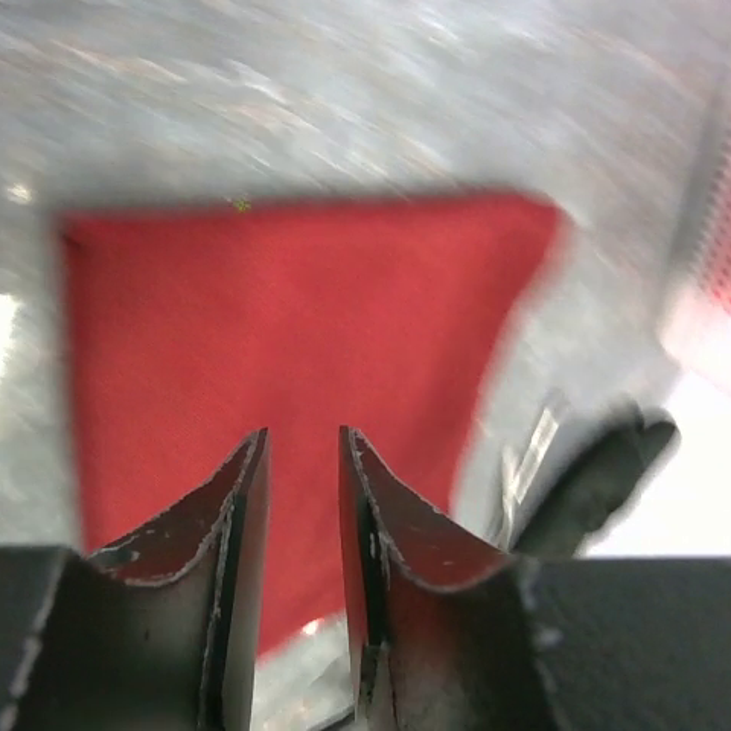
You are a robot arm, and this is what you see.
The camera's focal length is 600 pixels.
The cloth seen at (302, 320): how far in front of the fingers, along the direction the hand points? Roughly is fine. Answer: 88 millimeters.
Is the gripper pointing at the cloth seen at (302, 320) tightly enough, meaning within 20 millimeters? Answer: Nope.
